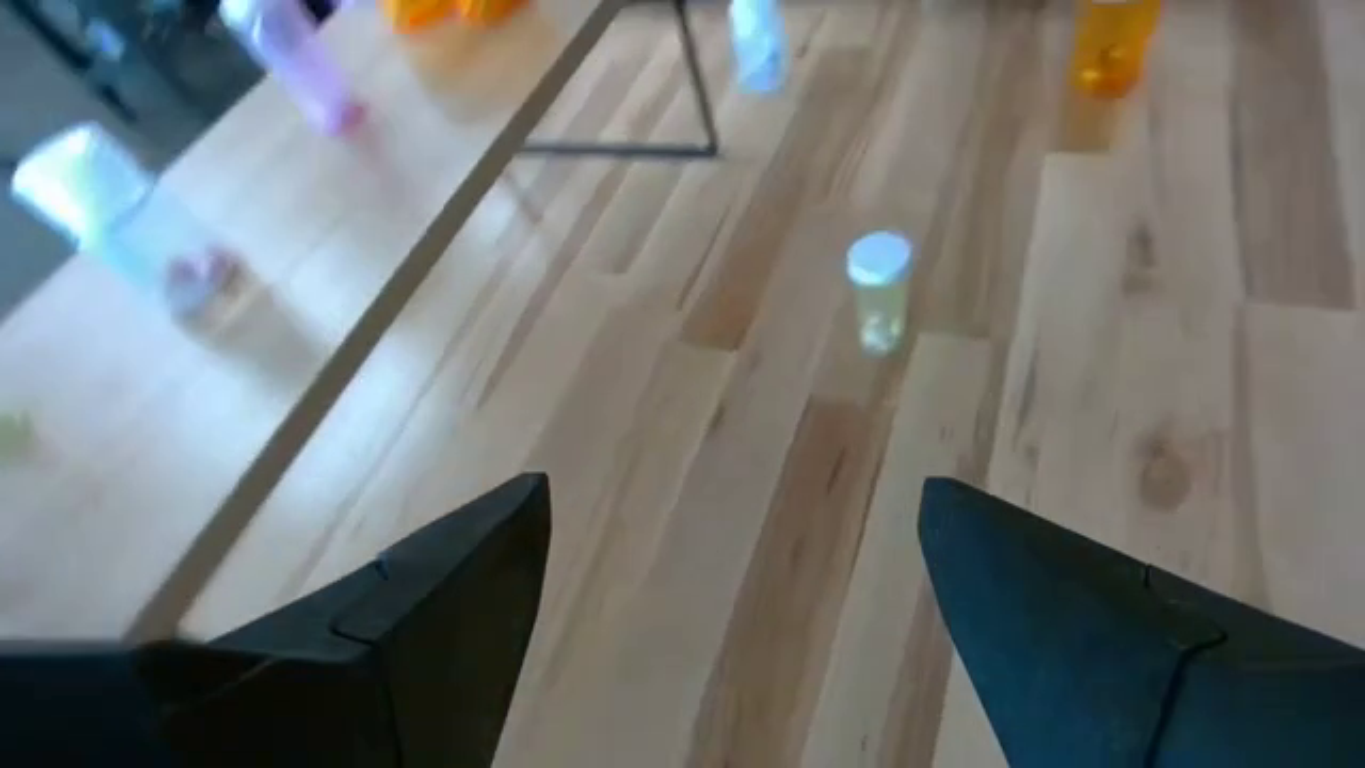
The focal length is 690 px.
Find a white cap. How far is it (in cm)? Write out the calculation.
Pixel: (884, 252)
Edge pixels: (847, 259), (911, 259)
Span in pixels = 911 - 847 = 64 px
Real span ≈ 2.8 cm
Distance = focal length × real span / span in pixels = 690 × 2.8 / 64 = 30.2 cm
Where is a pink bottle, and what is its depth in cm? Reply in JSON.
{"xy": [325, 99], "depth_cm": 31.4}
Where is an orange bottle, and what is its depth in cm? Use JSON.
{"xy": [1112, 35], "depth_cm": 39.2}
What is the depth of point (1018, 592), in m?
0.082
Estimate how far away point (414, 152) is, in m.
0.293
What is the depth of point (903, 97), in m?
0.463
